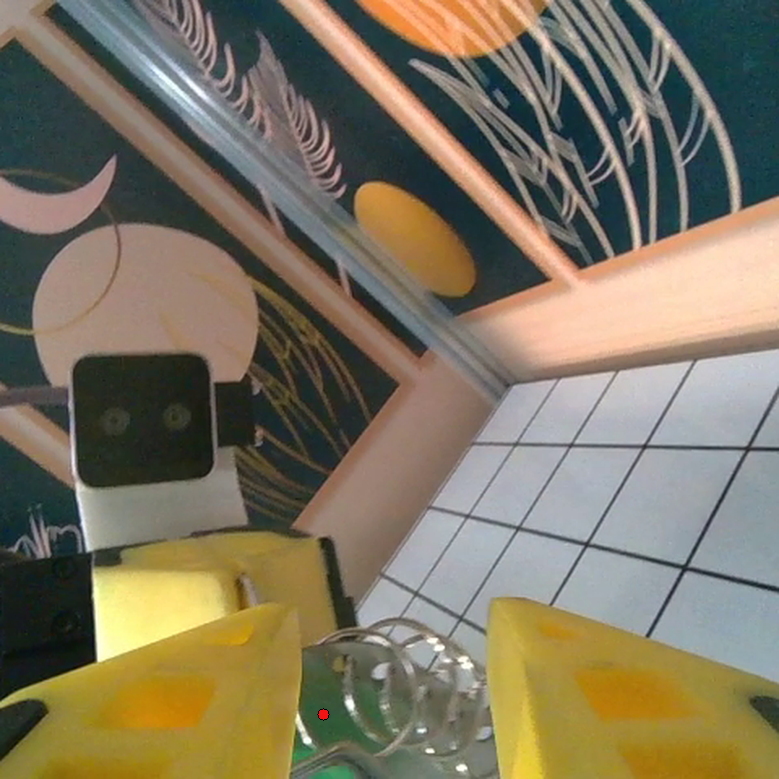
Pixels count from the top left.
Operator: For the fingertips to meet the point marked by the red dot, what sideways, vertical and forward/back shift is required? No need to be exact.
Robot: Go 1cm left, 4cm down and 1cm forward.
